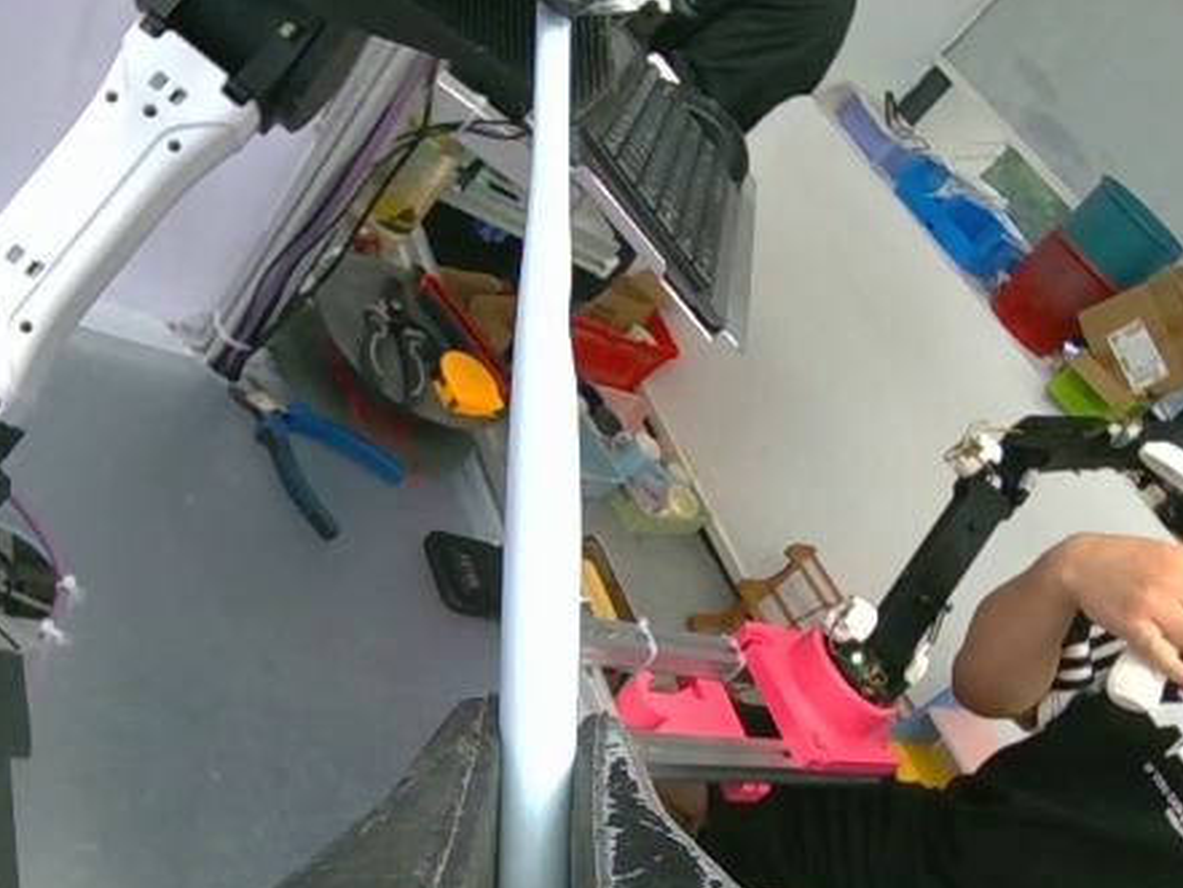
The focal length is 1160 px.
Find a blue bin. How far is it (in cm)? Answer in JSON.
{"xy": [1114, 229], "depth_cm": 249.6}
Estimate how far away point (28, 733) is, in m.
0.61
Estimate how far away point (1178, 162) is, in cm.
258.5
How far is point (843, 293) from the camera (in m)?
2.90
